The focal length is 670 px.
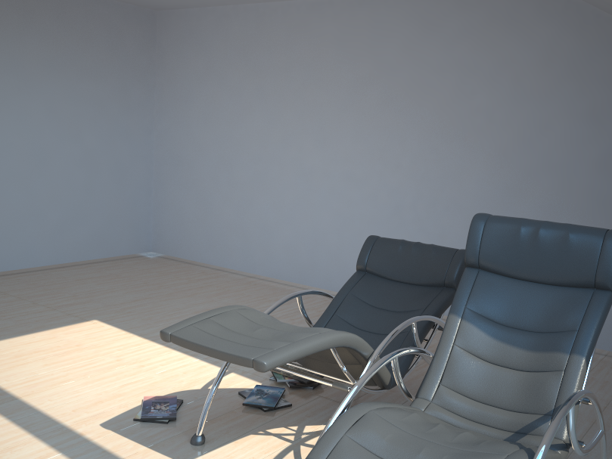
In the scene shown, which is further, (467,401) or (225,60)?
(225,60)

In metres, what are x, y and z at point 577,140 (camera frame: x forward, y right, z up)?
(5.32, 2.17, 0.71)

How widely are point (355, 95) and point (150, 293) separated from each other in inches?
108

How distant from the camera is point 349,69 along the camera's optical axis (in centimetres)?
652

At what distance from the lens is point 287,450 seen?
11.2 feet

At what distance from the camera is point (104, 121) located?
762 centimetres

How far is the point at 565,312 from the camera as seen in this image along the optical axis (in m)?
3.03

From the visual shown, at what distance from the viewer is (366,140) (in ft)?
21.2

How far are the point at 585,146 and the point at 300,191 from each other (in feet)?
9.33

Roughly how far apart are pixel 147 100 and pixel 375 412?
6301mm

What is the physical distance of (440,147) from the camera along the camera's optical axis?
602cm

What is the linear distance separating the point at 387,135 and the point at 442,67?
2.62 ft

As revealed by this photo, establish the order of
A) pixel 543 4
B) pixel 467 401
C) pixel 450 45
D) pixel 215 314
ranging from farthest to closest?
pixel 450 45 → pixel 543 4 → pixel 215 314 → pixel 467 401

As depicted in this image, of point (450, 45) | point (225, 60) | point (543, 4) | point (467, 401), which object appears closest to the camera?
point (467, 401)

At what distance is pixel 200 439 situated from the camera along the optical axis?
3411 mm

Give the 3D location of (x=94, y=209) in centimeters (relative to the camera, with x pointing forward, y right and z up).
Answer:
(766, -239, 22)

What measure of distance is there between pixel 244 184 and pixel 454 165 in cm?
248

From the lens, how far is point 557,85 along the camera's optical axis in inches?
212

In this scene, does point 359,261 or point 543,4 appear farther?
point 543,4

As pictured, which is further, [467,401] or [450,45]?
[450,45]

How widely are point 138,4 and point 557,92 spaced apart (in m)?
4.79

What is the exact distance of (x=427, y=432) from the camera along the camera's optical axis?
251 centimetres

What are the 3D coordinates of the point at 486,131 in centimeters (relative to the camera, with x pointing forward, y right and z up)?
(576, 156, 84)
